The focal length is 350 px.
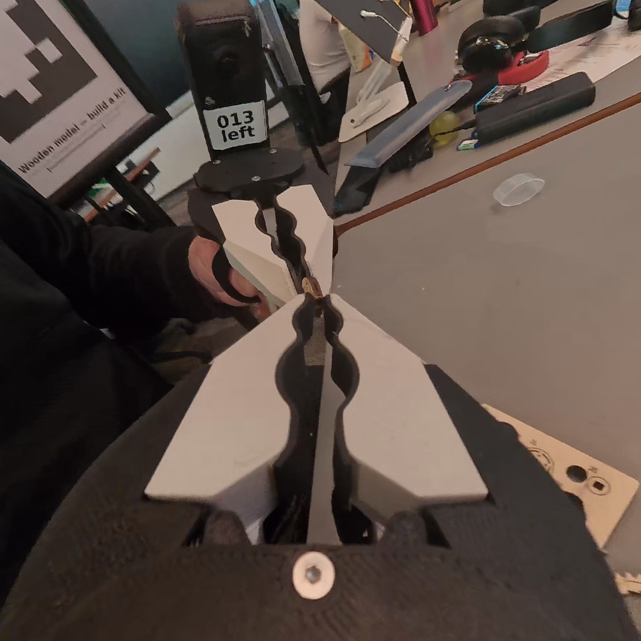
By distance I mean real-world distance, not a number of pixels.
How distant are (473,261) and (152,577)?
0.379m

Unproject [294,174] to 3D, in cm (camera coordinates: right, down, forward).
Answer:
(-1.7, -9.4, 23.3)

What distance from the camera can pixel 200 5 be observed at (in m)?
0.189

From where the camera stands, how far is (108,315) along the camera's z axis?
1.345ft

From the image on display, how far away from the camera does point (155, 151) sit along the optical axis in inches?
110.97

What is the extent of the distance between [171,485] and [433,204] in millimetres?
485

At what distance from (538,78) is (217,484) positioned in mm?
730

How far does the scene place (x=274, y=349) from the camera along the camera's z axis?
100 mm

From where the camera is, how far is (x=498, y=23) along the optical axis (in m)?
0.538

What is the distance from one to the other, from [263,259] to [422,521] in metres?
0.140

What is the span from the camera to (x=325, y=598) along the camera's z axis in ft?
0.152

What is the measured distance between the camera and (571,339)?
0.854 ft

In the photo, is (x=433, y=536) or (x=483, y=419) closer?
(x=433, y=536)

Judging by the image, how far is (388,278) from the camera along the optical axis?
41.7 centimetres

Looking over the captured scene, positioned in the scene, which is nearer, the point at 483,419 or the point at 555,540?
the point at 555,540

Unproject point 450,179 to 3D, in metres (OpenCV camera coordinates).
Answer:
(0.177, -0.191, 0.489)

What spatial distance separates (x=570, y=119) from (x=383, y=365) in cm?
52.1

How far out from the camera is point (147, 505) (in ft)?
0.200

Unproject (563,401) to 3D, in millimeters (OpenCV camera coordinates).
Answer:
(162, 54, 235)

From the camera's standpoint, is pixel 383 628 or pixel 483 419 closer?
pixel 383 628

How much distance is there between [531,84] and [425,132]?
174mm
